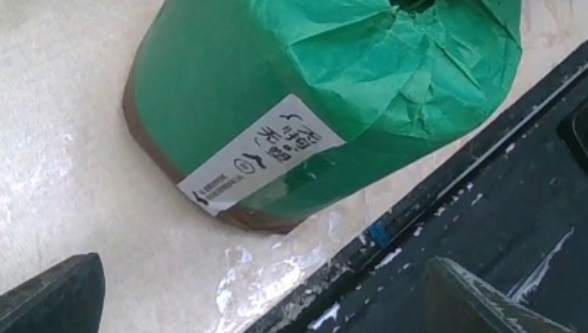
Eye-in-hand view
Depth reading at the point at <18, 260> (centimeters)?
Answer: 22.2 cm
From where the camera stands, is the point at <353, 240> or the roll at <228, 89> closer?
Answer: The roll at <228, 89>
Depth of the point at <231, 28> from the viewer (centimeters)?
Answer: 17.2 cm
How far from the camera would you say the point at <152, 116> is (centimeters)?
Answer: 22.8 cm
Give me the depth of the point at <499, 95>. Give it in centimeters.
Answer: 18.9 cm
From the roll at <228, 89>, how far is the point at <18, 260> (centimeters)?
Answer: 10.4 cm
